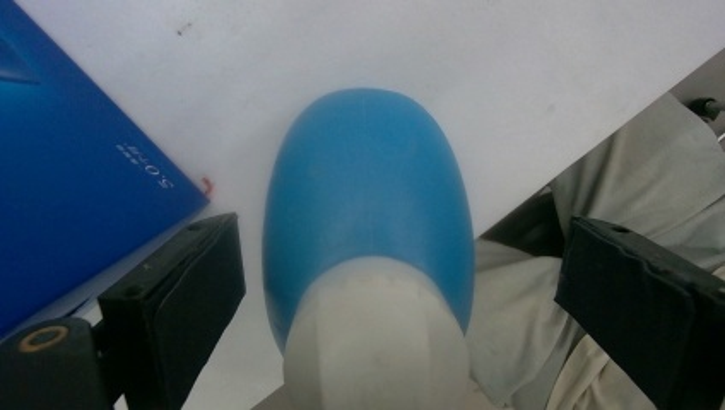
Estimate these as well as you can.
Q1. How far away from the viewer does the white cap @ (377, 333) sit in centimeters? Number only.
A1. 5.9

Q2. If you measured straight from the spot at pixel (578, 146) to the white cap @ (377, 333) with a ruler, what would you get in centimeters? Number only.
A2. 23.9

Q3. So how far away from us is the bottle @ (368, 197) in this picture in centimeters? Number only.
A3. 7.9

